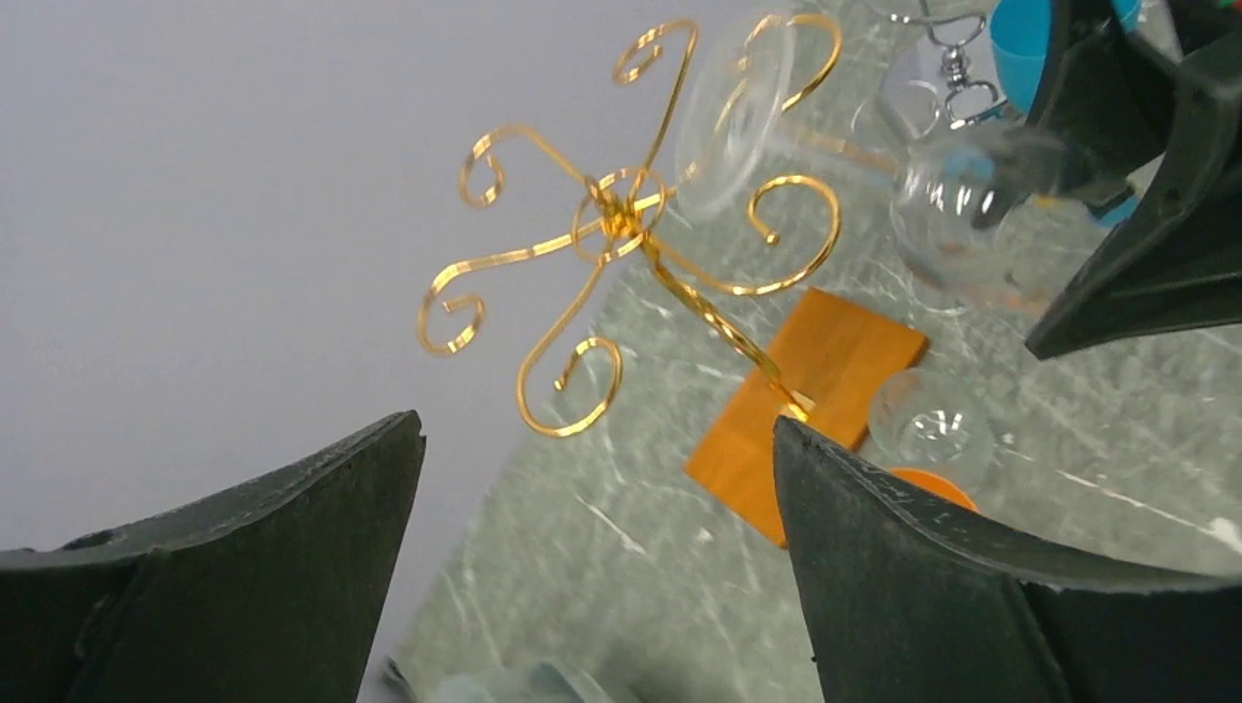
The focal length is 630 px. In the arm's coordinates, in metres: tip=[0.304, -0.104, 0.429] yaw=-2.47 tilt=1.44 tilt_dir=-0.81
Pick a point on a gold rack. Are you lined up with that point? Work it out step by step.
Gold rack: pixel (630, 220)
Where the gripper would land if it went straight down: (926, 625)
Offset right in the image ≈ -0.053 m
Offset up in the image ≈ 0.165 m
Image right, in the arm's axes = (cos(yaw), sin(yaw)) = (cos(-2.47), sin(-2.47)) = (-0.783, -0.622)
Image up, in the arm's axes = (-sin(yaw), cos(yaw)) = (0.622, -0.783)
Move = offset right · image right + offset up · image up = -0.053 · (-0.783, -0.622) + 0.165 · (0.622, -0.783) = (0.144, -0.096) m
Target = tip + move = (0.304, -0.104) + (0.144, -0.096) = (0.448, -0.200) m
Distance to move = √(0.144² + (-0.096)²) = 0.173 m
Lined up (within 0.02 m)? 0.173 ≥ 0.02, so no
